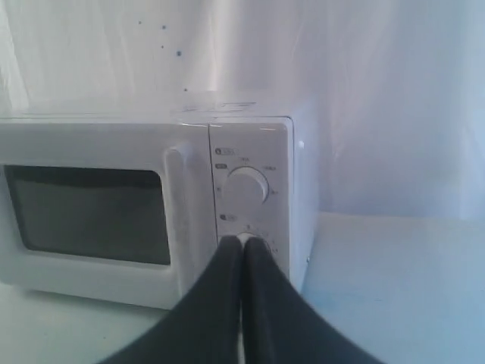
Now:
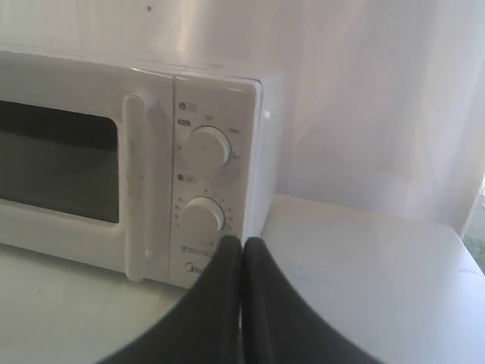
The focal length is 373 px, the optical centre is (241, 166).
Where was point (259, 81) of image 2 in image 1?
[289, 117]
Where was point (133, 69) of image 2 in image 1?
[170, 123]
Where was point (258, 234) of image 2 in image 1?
[307, 260]
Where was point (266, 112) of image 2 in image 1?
[300, 142]
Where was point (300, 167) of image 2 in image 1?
[341, 184]
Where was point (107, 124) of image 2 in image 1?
[151, 175]
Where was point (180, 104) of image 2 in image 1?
[216, 149]
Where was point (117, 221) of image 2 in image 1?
[168, 263]
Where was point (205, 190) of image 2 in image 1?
[248, 227]
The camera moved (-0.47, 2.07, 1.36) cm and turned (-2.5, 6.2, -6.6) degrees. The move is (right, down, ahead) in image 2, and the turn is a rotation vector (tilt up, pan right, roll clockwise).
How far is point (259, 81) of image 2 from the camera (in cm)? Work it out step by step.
Same point in image 1: (289, 117)
Lens distortion: small
Corrected for the turn = (289, 117) rotated by (2.5, -6.2, 6.6) degrees = (255, 104)
Disparity in y = 104 − 81 = 23 px
Pixels from centre = 104 − 166 = -62 px
Depth = (focal length × move down − pixels from centre × move ahead) / disparity = (373 × 2.07 − (-62) × 1.36) / 23 = (772.11 − (-84.32)) / 23 = 856.43 / 23 = 37.2 cm
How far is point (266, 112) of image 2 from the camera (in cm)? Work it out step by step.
Same point in image 1: (300, 142)
Lens distortion: small
Corrected for the turn = (300, 142) rotated by (2.5, -6.2, 6.6) degrees = (263, 131)
Disparity in y = 131 − 112 = 19 px
Pixels from centre = 131 − 166 = -35 px
Depth = (focal length × move down − pixels from centre × move ahead) / disparity = (373 × 2.07 − (-35) × 1.36) / 19 = (772.11 − (-47.6)) / 19 = 819.71 / 19 = 43.1 cm
